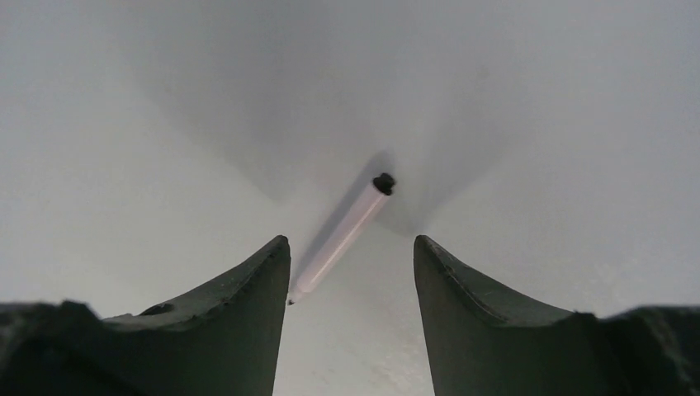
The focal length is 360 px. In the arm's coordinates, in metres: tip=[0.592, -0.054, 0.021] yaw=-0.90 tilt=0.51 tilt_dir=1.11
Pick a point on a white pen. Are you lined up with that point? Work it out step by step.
White pen: at (371, 201)
Going straight down, the gripper lands at: (357, 227)
Error right in the picture: about 0.006 m
Error up in the picture: about 0.013 m
Picture right, in the arm's axes = (cos(yaw), sin(yaw)) = (cos(-0.90), sin(-0.90)) = (0.622, -0.783)
Picture up, in the arm's axes = (-sin(yaw), cos(yaw)) = (0.783, 0.622)
Move = error right * picture right + error up * picture up = 0.006 * (0.622, -0.783) + 0.013 * (0.783, 0.622) = (0.014, 0.003) m
Target = tip + move = (0.592, -0.054) + (0.014, 0.003) = (0.606, -0.051) m
Length of the move = sqrt(0.014^2 + 0.003^2) = 0.014 m
Lined up (within 0.02 m)? 0.014 < 0.02, so yes
